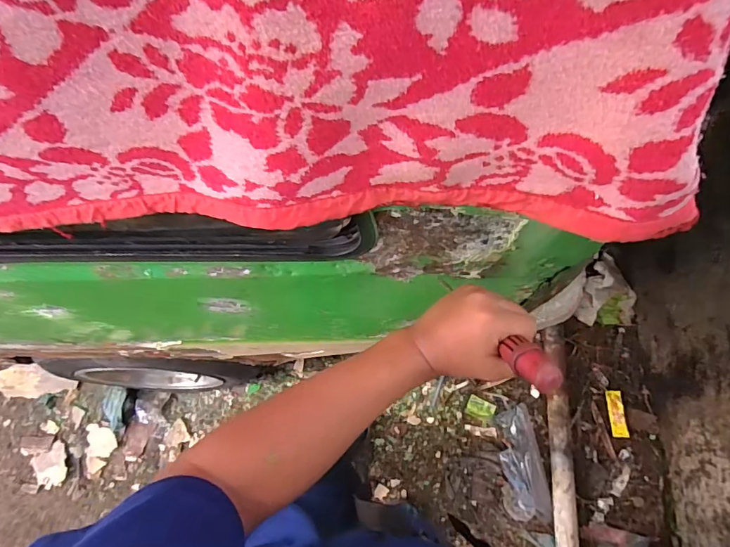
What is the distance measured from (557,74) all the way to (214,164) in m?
0.246

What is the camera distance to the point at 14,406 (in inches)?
54.62

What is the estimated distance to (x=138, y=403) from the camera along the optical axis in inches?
52.20

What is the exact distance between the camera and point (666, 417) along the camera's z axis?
1.188 metres

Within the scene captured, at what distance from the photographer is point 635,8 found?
0.225m

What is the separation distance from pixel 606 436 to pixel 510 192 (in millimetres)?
1154

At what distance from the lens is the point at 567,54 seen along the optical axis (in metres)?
0.250

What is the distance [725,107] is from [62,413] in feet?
6.424

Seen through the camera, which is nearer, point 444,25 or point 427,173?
point 444,25

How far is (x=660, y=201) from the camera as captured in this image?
31.5 cm

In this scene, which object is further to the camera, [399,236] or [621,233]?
[399,236]

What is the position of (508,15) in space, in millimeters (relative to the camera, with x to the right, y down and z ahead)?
(76, -137, 237)

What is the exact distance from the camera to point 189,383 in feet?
4.286

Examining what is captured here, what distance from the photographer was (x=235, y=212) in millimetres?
373

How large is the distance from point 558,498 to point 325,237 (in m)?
1.086

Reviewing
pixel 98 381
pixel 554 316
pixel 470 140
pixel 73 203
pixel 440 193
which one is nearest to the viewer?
pixel 470 140

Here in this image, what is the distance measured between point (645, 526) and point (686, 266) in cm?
67.9

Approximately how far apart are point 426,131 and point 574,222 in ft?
0.464

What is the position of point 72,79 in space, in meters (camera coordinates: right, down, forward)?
(-0.191, -0.127, 0.291)

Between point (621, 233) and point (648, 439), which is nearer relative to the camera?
point (621, 233)

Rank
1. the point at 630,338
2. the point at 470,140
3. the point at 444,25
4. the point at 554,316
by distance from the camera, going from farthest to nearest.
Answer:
the point at 630,338
the point at 554,316
the point at 470,140
the point at 444,25

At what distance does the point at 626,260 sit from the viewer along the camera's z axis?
1.353 meters

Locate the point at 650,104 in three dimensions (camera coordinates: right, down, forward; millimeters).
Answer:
(165, -97, 257)
